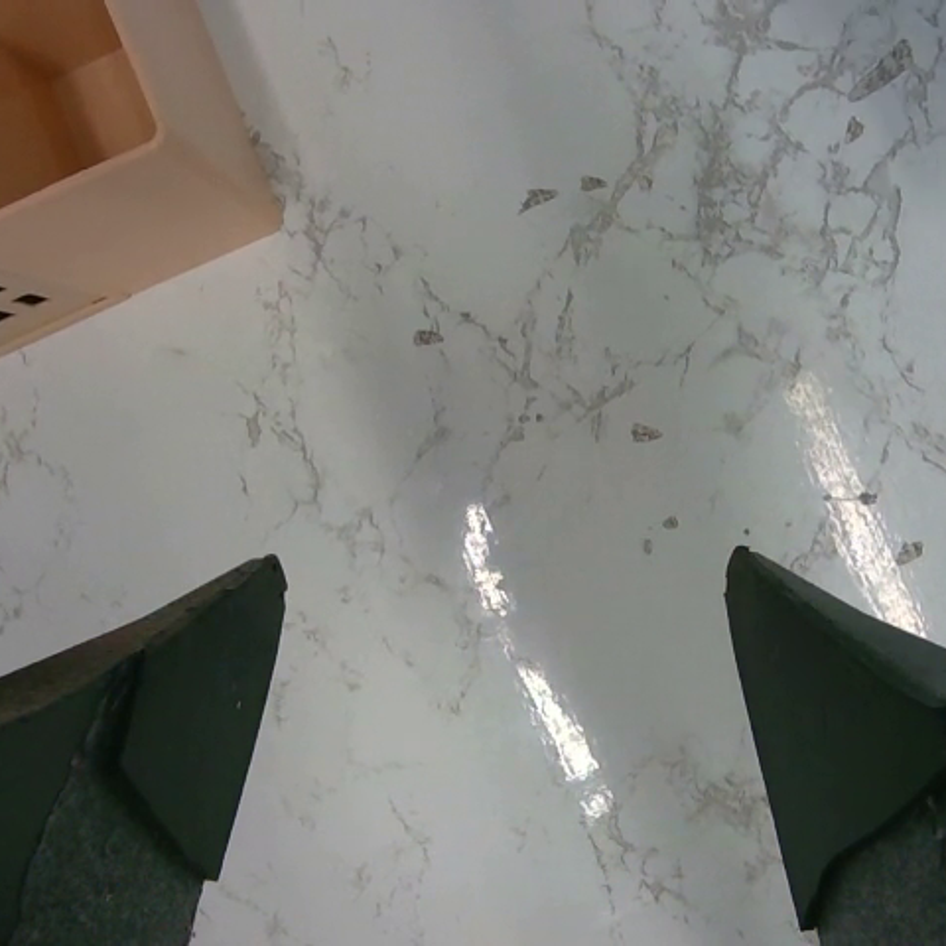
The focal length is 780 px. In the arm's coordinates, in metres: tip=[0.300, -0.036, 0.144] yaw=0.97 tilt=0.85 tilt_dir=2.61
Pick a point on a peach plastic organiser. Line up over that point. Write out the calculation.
Peach plastic organiser: at (75, 136)
Where the gripper would land: (537, 514)
Offset right in the image ≈ -0.166 m
Offset up in the image ≈ 0.138 m
Image right, in the arm's axes = (cos(yaw), sin(yaw)) = (cos(0.97), sin(0.97)) = (0.565, 0.825)
Image up, in the arm's axes = (-sin(yaw), cos(yaw)) = (-0.825, 0.565)
Move = offset right · image right + offset up · image up = -0.166 · (0.565, 0.825) + 0.138 · (-0.825, 0.565) = (-0.208, -0.059) m
Target = tip + move = (0.300, -0.036) + (-0.208, -0.059) = (0.092, -0.095) m
Length of the move = √((-0.208)² + (-0.059)²) = 0.216 m
Lined up already (within 0.02 m)? 0.216 ≥ 0.02, so no
